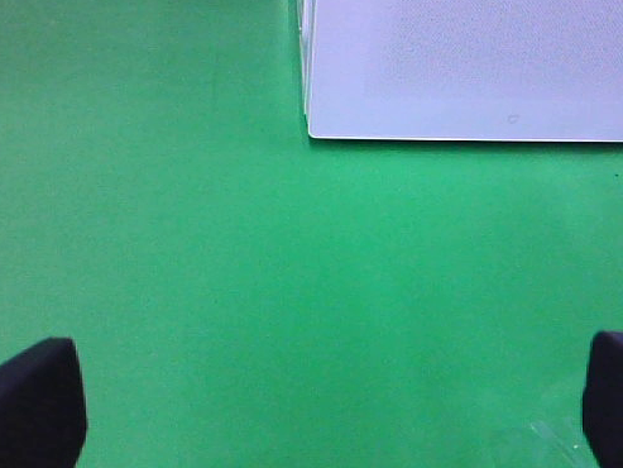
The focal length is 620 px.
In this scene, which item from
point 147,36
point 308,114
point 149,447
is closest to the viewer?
point 149,447

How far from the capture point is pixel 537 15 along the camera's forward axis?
0.48m

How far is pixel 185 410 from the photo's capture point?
0.39 m

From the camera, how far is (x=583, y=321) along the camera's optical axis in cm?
44.0

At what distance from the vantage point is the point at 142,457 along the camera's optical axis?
1.218 ft

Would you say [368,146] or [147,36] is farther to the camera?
[147,36]

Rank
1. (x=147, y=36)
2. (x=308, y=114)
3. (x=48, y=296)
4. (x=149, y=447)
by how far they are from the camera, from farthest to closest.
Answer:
1. (x=147, y=36)
2. (x=308, y=114)
3. (x=48, y=296)
4. (x=149, y=447)

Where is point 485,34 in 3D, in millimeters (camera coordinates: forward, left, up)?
(488, -139, 158)

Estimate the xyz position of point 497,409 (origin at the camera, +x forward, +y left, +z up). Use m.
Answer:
(0.395, -0.118, -0.111)

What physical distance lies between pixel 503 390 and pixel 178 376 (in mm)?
209

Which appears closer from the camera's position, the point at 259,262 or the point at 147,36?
the point at 259,262

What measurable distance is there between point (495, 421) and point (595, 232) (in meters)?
0.20

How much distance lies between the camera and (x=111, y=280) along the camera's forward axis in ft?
1.49

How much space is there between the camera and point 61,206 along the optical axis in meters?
0.50

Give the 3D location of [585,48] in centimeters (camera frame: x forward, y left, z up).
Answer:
(50.2, -22.5, 15.2)

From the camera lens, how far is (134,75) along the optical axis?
622mm

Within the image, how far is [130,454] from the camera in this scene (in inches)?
14.66

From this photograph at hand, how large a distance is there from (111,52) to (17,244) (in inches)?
10.27

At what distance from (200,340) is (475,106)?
307 mm

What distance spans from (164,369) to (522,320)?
0.810 feet

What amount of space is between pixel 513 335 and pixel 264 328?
173mm

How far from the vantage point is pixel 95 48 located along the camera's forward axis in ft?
2.13
